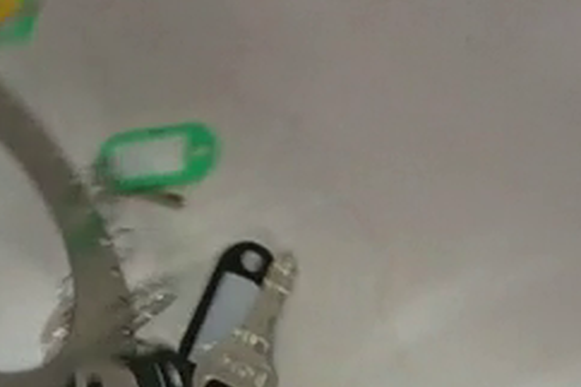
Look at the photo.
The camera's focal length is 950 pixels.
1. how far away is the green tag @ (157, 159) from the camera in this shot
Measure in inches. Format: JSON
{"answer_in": 13.3}
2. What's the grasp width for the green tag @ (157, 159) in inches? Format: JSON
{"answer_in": 1.0}
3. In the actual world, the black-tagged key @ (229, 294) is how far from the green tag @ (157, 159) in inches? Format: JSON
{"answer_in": 2.4}
